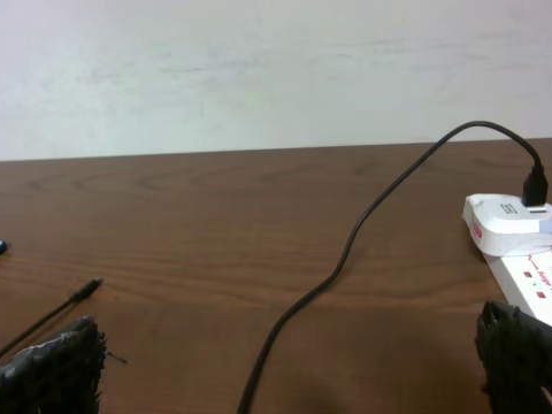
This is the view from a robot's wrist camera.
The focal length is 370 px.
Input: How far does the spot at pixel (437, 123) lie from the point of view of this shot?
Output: Approx. 56.8 centimeters
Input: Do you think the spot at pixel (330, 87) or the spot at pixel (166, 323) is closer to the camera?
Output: The spot at pixel (166, 323)
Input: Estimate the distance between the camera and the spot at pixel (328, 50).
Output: Approx. 53.4 centimeters
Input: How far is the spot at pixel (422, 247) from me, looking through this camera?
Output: Approx. 36.8 centimeters
